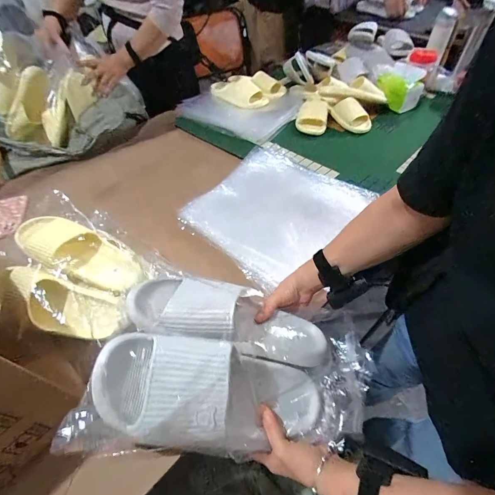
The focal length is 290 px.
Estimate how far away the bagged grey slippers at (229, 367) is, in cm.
39.3
